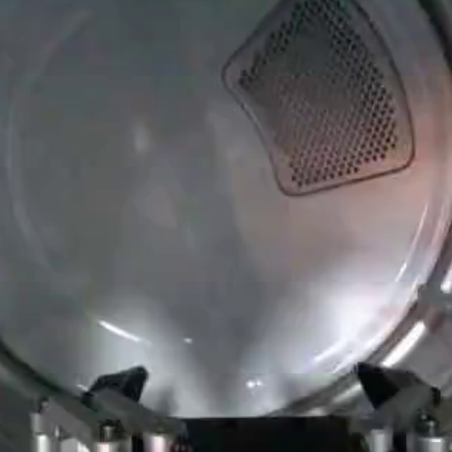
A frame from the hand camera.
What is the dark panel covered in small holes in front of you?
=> It is a perforated vent cover set into the shiny metal back wall.
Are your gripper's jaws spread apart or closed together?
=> Spread apart
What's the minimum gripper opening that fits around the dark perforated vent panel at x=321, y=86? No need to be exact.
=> 6 inches
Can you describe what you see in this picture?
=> Your gripper's two dark-tipped jaws are at the bottom edge, facing the shiny, round metal interior of what looks like an empty dryer drum.
